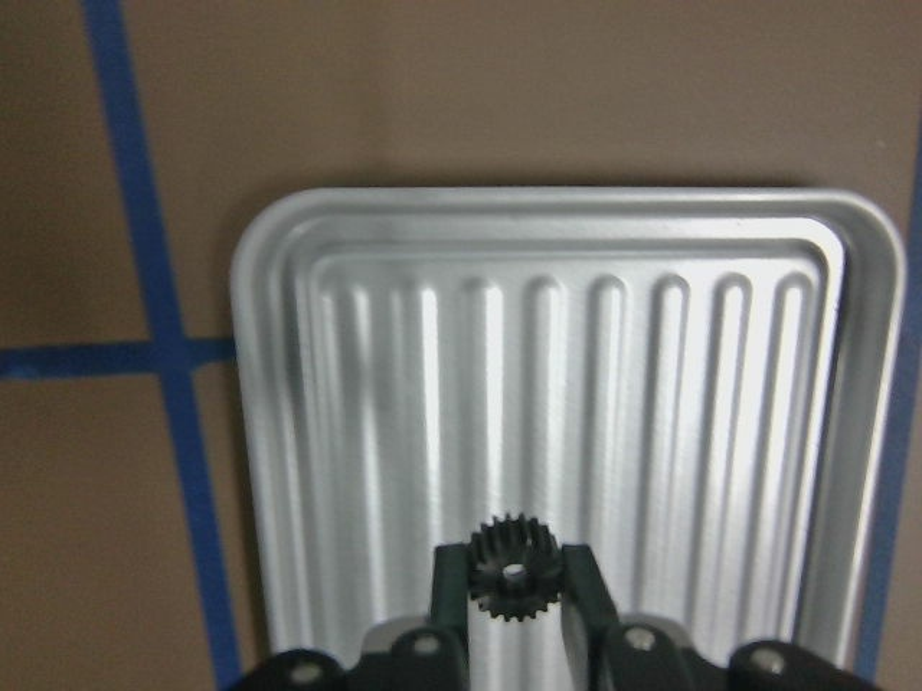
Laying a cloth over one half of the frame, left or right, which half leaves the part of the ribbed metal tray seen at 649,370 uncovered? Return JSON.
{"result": "left"}
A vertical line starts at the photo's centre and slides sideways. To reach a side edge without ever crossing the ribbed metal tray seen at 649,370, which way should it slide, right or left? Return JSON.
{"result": "left"}
